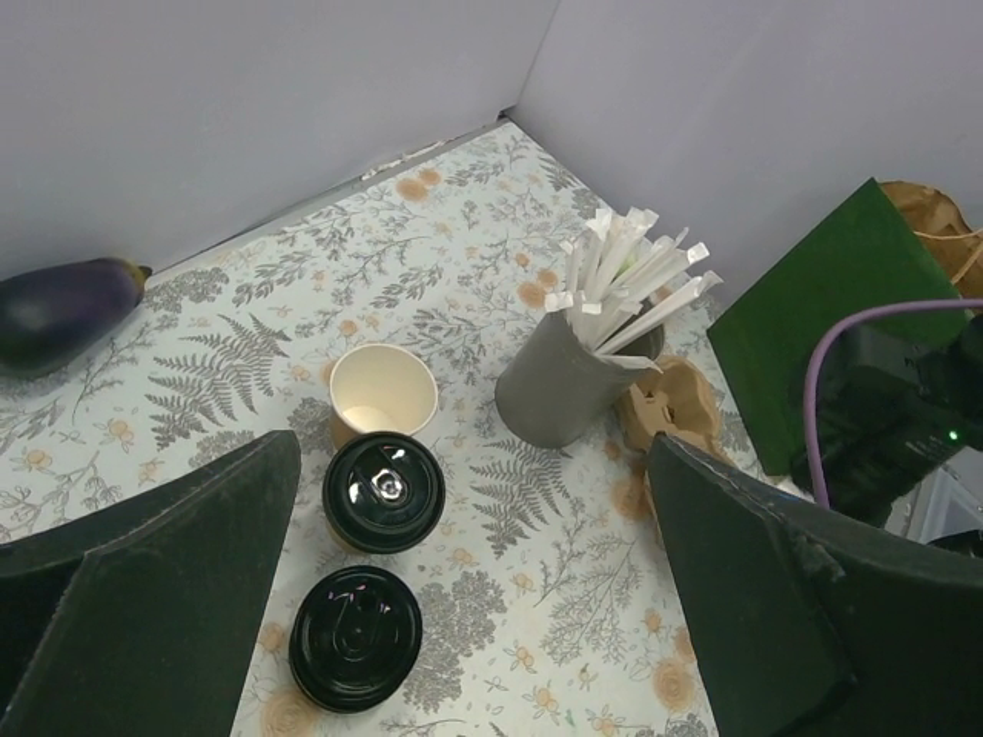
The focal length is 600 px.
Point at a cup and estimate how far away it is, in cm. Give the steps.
Pixel: (380, 387)
Opposite edges: (330, 399), (434, 382)
Size in pixels = sqrt((434 - 330)**2 + (399 - 382)**2) = 105 px
Physical size ~ 8.7 cm
Distance = focal length * physical size / size in pixels = 600 * 8.7 / 105 = 49.7 cm
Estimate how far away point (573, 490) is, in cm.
60.3
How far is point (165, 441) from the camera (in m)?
0.494
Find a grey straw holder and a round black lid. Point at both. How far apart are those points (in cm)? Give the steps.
Grey straw holder: pixel (555, 387), depth ~ 54.3 cm
Round black lid: pixel (357, 636), depth ~ 43.0 cm
Gap across the image ~ 23.5 cm
Depth gap = 54.3 - 43.0 = 11.3 cm
Total distance = sqrt(gap across the image**2 + depth gap**2) = sqrt(23.5**2 + 11.3**2) = 26.1 cm
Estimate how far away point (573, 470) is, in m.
0.616
